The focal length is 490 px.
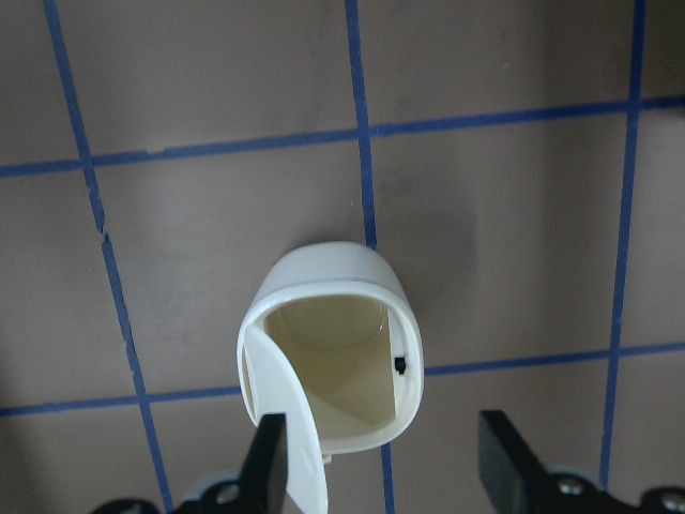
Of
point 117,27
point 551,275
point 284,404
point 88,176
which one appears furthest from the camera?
point 551,275

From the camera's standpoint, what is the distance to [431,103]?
1.379 ft

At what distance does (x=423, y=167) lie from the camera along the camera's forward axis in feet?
1.435

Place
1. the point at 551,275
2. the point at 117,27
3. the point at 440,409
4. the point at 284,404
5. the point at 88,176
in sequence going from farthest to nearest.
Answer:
the point at 440,409 → the point at 551,275 → the point at 88,176 → the point at 117,27 → the point at 284,404

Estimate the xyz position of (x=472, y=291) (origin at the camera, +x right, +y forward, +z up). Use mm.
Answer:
(119, 475, -37)

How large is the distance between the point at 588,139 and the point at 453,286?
0.176m

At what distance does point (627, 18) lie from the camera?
0.403m

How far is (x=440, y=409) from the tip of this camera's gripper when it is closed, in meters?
0.378

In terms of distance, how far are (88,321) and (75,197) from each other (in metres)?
0.122

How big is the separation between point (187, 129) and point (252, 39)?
92 mm

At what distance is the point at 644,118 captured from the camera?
42.8 cm

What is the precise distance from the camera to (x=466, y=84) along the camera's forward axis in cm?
41.6

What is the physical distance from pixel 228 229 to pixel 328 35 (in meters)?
0.187

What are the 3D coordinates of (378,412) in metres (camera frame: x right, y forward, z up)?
(0.023, 0.383, -0.123)

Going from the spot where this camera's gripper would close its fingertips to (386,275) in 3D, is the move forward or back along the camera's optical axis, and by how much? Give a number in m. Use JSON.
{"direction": "forward", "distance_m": 0.217}

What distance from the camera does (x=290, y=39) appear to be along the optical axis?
0.402 m

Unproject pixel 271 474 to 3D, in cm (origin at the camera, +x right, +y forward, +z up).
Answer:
(-2.0, 12.5, -5.6)

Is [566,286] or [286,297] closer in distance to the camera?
[286,297]

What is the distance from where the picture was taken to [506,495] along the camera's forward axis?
0.414 ft

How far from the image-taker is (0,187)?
433 mm

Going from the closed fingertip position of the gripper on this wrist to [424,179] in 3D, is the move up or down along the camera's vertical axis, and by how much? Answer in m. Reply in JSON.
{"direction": "up", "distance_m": 0.126}

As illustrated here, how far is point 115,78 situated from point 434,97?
10.46 inches

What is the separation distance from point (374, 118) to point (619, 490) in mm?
492

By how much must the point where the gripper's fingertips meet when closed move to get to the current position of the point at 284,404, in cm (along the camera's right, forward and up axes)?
(-5.3, 16.3, -3.8)

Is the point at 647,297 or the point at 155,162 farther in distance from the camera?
the point at 647,297

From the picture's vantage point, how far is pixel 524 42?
1.335 ft

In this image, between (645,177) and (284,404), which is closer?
(284,404)
